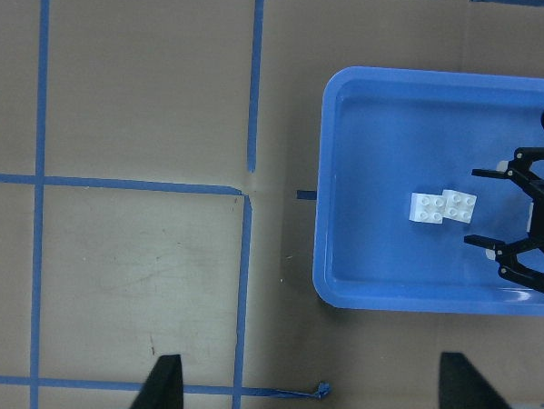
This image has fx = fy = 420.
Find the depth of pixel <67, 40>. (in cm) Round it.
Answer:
Depth: 48 cm.
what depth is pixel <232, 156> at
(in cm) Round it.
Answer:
Roughly 49 cm from the viewpoint.
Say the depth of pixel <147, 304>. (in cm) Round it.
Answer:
Around 50 cm.
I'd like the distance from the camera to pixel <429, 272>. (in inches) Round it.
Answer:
Close to 20 in.
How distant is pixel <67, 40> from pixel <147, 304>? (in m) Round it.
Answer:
My estimate is 0.32 m.
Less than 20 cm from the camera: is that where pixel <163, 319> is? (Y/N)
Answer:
N
